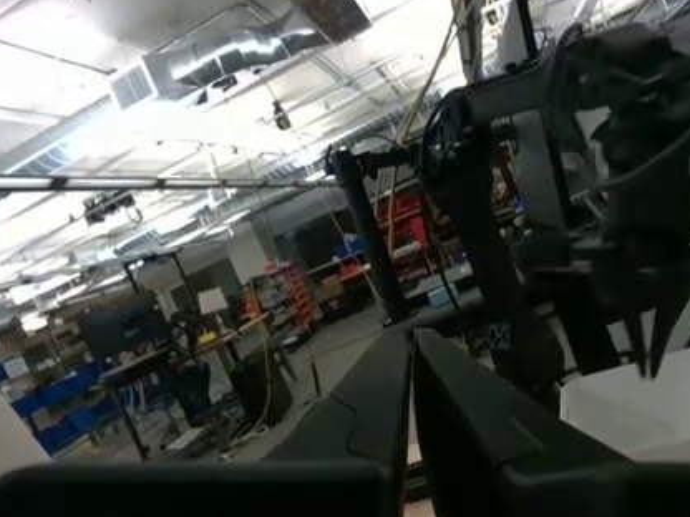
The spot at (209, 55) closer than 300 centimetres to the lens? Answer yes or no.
no

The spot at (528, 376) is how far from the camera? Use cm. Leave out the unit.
64.2

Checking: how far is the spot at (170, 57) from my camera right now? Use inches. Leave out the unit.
147.0

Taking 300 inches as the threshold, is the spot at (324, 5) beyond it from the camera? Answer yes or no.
no

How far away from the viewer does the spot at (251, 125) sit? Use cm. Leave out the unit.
523.1

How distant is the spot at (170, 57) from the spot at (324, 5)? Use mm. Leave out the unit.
1126

